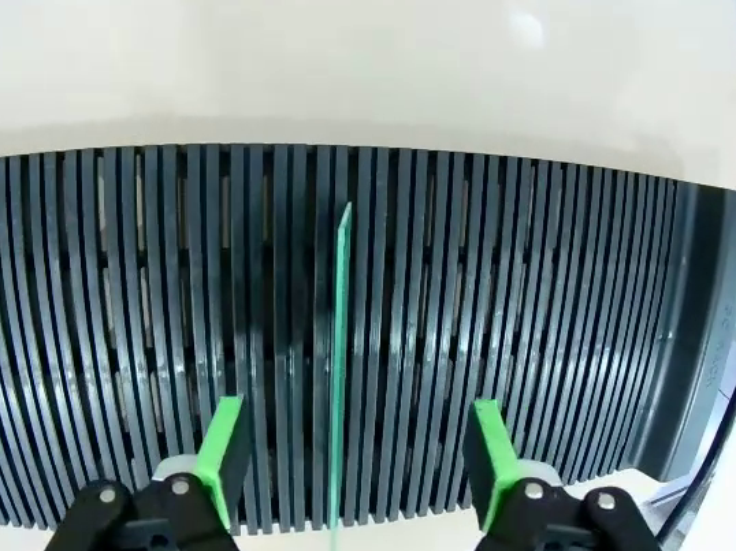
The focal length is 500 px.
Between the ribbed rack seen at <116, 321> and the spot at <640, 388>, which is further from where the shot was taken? The spot at <640, 388>, I'd say.
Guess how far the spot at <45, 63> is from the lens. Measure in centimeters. 15.8cm or so.
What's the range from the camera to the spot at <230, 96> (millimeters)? Looks like 183mm.
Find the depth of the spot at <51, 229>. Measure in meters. Roughly 0.155m from the viewpoint.
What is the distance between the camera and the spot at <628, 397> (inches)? The depth is 9.8in.
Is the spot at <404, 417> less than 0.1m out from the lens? no
